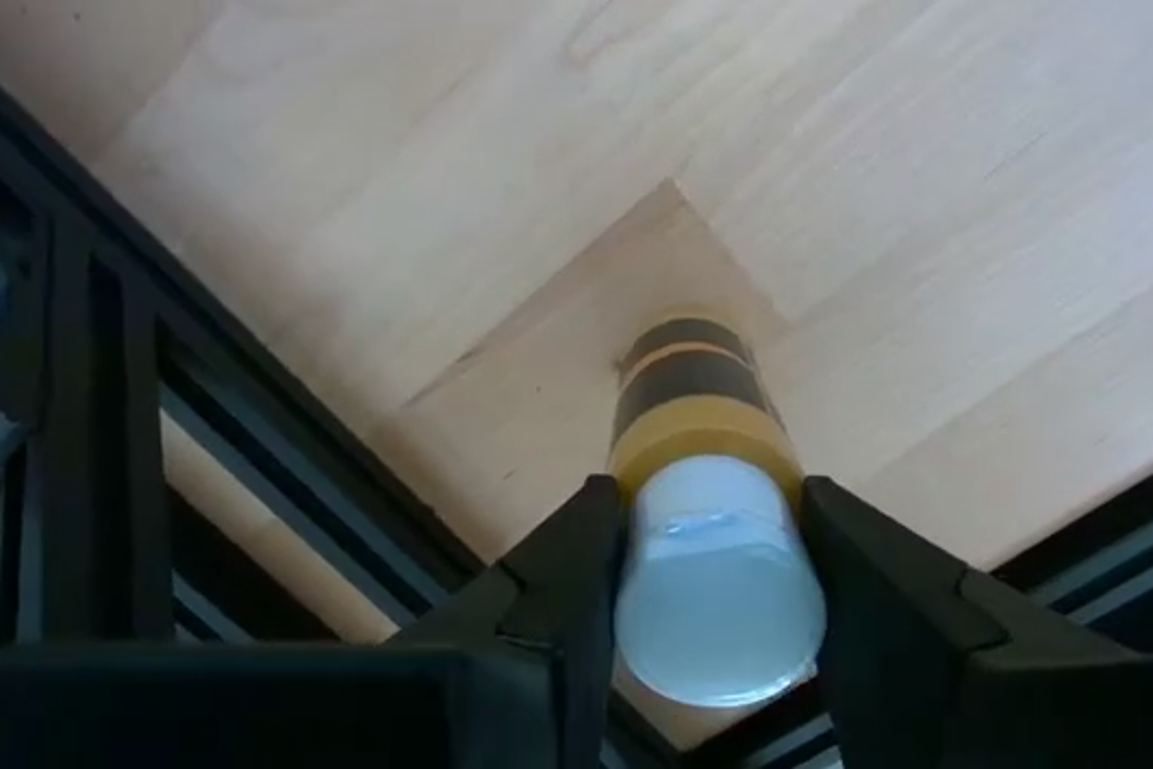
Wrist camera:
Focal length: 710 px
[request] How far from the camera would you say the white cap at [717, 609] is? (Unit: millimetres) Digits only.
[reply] 85
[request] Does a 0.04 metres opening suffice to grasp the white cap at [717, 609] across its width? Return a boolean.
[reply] true
